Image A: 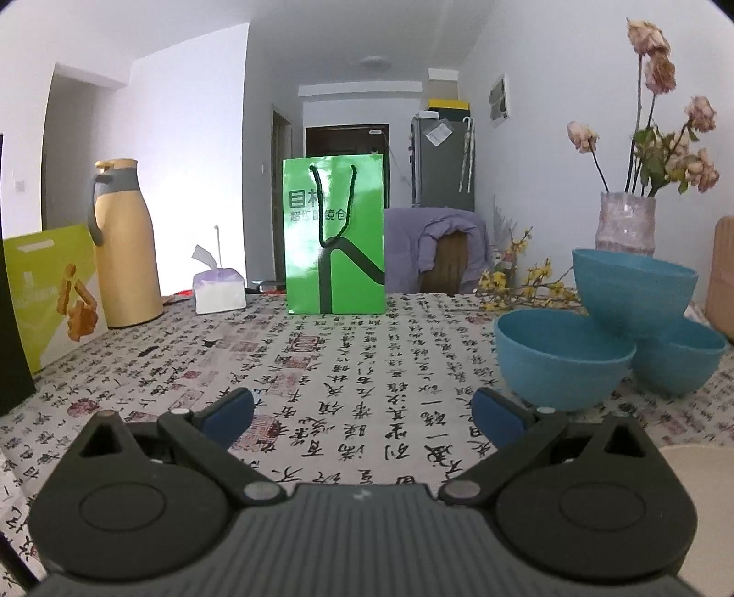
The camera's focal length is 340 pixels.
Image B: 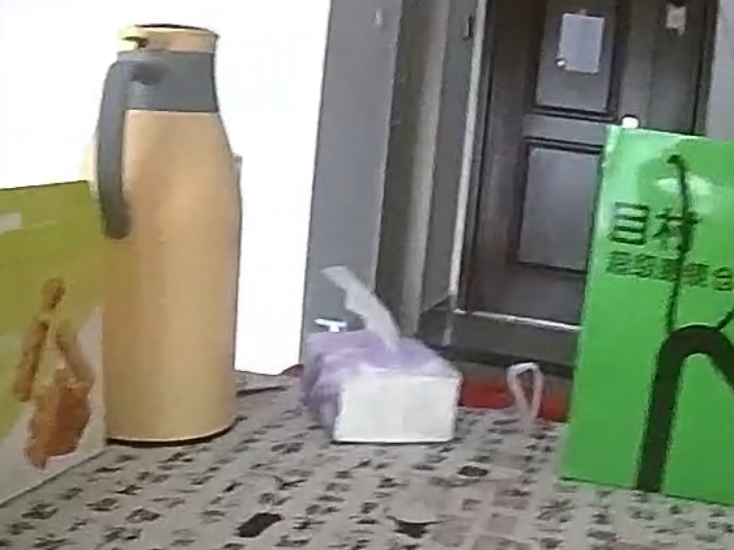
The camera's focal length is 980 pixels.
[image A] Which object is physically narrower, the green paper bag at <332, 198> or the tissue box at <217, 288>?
the tissue box
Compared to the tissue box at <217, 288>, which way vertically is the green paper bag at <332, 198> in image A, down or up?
up
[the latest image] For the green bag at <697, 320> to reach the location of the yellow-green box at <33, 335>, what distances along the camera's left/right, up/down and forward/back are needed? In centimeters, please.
left 48.5 cm, down 1.9 cm, back 10.6 cm
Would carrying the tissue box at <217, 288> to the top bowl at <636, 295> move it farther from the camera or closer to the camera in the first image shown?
closer
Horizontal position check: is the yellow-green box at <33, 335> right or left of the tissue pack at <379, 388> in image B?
left
